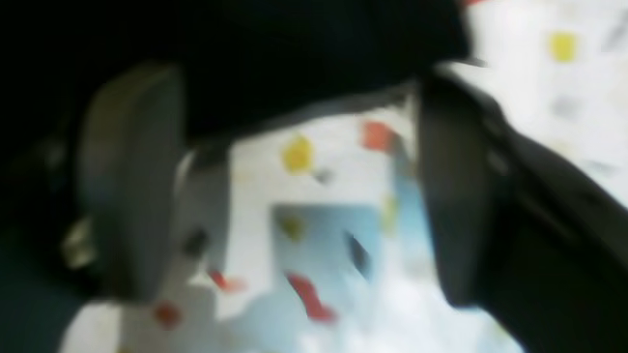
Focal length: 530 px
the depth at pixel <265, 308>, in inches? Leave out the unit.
6.9
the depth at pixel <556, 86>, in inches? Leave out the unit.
6.7
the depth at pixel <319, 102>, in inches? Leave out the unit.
6.1
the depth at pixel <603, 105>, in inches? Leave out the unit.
6.7
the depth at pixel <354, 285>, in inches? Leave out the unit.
6.9
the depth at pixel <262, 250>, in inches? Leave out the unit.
6.9
